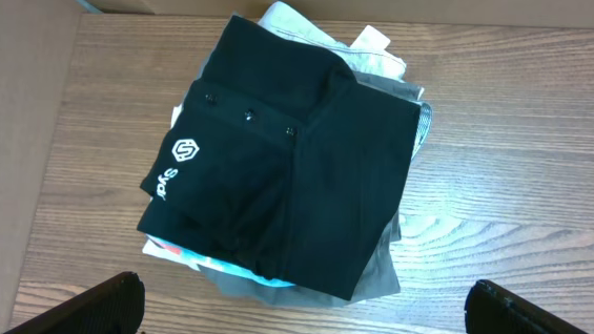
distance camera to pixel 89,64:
494 mm
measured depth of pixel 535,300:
366 mm
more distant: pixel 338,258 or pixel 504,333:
pixel 338,258
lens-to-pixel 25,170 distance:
439 mm
